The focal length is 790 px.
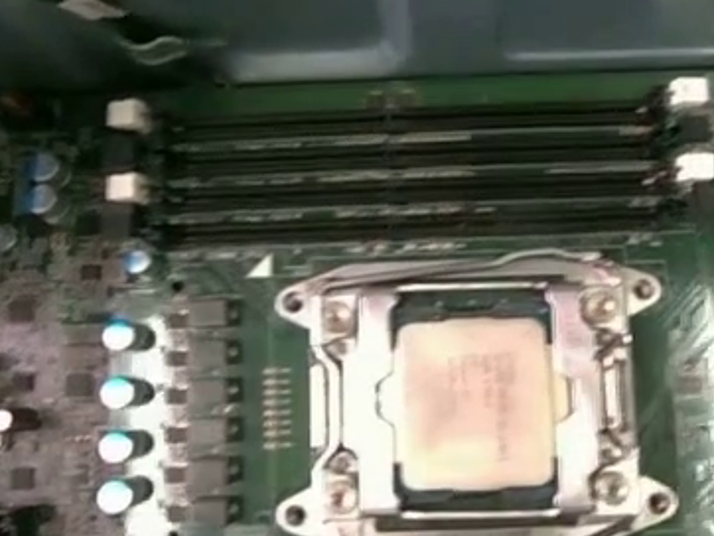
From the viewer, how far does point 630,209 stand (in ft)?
0.67

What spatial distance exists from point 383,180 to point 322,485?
0.08 meters

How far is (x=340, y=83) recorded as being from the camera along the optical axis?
22.4cm

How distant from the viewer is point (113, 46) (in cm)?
20.8

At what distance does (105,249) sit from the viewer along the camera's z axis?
8.76 inches

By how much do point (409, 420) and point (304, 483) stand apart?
0.03 metres

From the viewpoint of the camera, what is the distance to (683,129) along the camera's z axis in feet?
0.64

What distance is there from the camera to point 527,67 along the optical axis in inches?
8.53

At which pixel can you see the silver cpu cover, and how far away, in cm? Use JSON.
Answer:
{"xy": [352, 397], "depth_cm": 20.3}

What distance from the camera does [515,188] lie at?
21.0 cm

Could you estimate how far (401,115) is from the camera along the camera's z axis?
0.22 m

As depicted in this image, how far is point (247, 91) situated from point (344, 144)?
32 mm

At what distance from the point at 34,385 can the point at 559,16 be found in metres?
0.17

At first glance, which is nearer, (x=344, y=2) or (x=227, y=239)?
(x=344, y=2)

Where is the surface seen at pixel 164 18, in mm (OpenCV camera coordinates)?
(-47, -62, 199)

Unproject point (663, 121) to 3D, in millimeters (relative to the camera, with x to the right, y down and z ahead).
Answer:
(81, -39, 200)
